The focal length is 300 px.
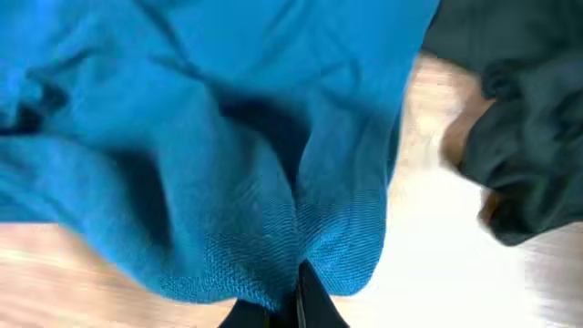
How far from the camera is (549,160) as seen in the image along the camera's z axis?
0.882ft

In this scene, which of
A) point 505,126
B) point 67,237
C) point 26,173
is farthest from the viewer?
point 67,237

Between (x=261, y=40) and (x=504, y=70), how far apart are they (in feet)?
0.74

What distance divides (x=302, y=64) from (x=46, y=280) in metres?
0.47

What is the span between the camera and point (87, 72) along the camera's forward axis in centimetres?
33.6

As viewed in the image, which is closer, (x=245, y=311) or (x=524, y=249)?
(x=245, y=311)

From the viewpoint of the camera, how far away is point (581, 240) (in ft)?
1.02

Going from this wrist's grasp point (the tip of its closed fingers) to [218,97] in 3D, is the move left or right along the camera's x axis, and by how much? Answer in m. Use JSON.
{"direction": "left", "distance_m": 0.073}

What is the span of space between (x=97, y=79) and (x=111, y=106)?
0.120ft

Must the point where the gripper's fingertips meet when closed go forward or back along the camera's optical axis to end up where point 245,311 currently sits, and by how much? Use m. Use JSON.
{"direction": "back", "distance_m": 0.034}

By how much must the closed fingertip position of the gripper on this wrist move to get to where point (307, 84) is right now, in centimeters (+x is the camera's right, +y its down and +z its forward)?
(1.9, -11.5, 20.3)

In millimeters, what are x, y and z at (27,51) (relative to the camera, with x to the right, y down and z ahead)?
(-305, -131, 343)

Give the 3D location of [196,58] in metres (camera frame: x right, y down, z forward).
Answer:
(-0.097, -0.110, 0.309)

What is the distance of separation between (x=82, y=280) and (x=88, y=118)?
23.5cm

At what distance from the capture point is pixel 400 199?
330 millimetres

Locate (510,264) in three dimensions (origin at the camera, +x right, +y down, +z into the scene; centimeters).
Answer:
(24.7, 11.3, 32.5)

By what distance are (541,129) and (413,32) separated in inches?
5.66

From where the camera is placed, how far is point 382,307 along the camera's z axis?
0.35m

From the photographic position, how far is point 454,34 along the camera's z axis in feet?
0.90

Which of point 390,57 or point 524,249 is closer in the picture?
point 390,57

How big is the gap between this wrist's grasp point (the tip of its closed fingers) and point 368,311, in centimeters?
31.7

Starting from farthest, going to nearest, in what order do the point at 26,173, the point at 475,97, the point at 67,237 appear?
the point at 67,237 → the point at 26,173 → the point at 475,97

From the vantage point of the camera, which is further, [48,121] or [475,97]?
[48,121]

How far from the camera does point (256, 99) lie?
1.002 ft

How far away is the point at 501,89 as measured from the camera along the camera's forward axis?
0.27 metres

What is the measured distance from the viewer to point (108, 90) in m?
0.33

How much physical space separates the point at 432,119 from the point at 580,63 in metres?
0.12
